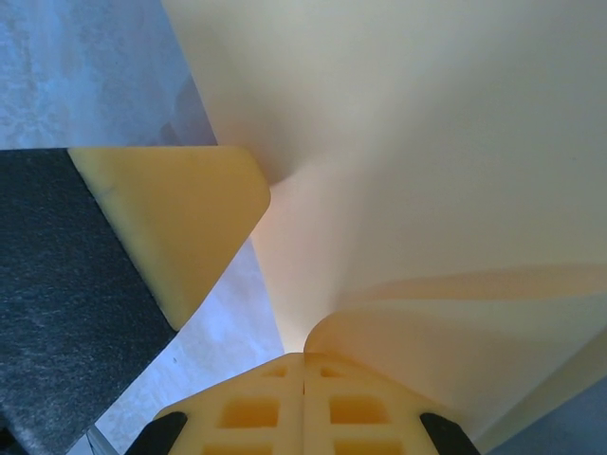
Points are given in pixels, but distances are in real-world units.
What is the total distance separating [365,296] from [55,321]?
2.42 inches

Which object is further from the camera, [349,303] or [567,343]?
[349,303]

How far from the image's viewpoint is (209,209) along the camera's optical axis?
73 mm

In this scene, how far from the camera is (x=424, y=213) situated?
7.2 centimetres

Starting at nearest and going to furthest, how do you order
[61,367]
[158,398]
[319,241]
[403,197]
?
[61,367] → [403,197] → [319,241] → [158,398]

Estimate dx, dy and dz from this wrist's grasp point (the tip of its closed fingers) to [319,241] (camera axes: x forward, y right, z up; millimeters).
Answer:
(1, 3, 33)

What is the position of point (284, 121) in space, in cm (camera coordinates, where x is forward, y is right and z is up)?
(9.1, -0.5, 2.7)

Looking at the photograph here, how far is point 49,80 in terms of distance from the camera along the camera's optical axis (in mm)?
204

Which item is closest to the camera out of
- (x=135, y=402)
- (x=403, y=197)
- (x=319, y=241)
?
(x=403, y=197)

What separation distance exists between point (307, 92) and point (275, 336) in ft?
0.244

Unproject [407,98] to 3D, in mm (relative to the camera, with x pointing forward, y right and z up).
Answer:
(68, 19, 24)

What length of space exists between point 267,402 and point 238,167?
51mm

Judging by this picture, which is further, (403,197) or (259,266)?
(259,266)

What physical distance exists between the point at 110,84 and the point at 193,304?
0.130 m

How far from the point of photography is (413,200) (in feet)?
0.239

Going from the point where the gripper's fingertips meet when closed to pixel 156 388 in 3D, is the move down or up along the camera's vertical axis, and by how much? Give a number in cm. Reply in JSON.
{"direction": "down", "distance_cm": 6.1}

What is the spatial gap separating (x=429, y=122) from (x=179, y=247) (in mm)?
49

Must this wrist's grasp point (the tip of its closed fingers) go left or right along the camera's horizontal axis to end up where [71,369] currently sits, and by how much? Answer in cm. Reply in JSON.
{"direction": "left", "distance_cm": 3.4}

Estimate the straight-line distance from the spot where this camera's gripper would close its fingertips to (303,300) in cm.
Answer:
2.0

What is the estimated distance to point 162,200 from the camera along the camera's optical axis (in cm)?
6.4

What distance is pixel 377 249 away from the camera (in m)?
0.082

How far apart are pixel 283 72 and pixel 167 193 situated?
42 mm

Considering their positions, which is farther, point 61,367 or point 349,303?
point 349,303

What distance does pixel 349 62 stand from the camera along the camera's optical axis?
0.074 metres

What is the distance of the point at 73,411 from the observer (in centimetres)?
5.3

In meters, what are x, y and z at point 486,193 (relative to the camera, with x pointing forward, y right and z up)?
(0.063, 0.031, 0.006)

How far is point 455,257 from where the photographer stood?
70mm
